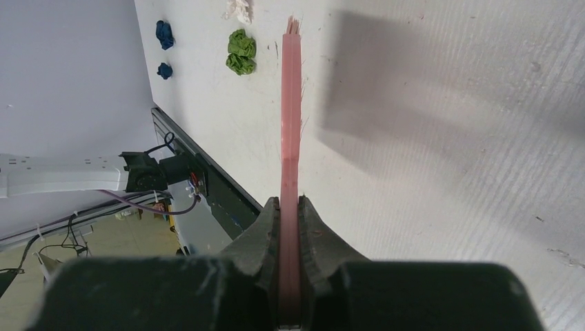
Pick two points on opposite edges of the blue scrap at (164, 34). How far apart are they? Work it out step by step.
Real span ~ 5.8 cm
Opposite edges: (160, 20), (168, 48)
Span in the image = sqrt((168 - 160)**2 + (48 - 20)**2) = 29 px
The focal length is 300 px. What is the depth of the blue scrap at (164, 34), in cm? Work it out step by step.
Depth = focal length * real span / span in the image = 300 * 5.8 / 29 = 60.0 cm
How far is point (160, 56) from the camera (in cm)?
67.2
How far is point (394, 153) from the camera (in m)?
0.236
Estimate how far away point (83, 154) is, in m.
0.843
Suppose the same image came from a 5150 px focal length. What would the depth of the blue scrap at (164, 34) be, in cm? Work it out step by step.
Depth = focal length * real span / span in the image = 5150 * 5.8 / 29 = 1030.0 cm
